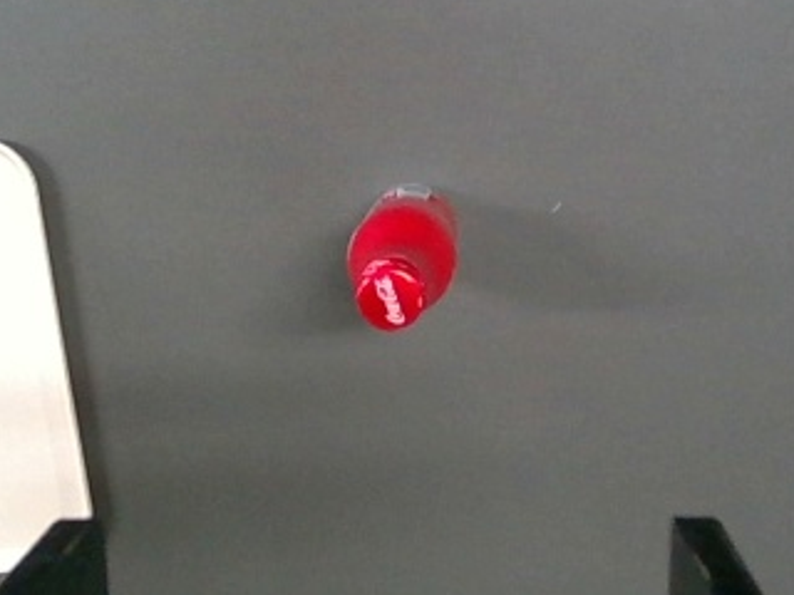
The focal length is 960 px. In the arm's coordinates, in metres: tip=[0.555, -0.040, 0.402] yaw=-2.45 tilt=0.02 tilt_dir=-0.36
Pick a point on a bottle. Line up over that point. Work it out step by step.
Bottle: at (403, 244)
Spot straight below the gripper: (423, 266)
Error right in the image ≈ -0.009 m
Error up in the image ≈ 0.008 m
Image right, in the arm's axes = (cos(yaw), sin(yaw)) = (cos(-2.45), sin(-2.45)) = (-0.770, -0.638)
Image up, in the arm's axes = (-sin(yaw), cos(yaw)) = (0.638, -0.770)
Move = error right · image right + error up · image up = -0.009 · (-0.770, -0.638) + 0.008 · (0.638, -0.770) = (0.012, 0.000) m
New position = tip + move = (0.555, -0.040) + (0.012, 0.000) = (0.567, -0.040) m
Distance to move = √(0.012² + 0.000²) = 0.012 m
Already lined up (within 0.02 m)? 0.012 < 0.02, so yes
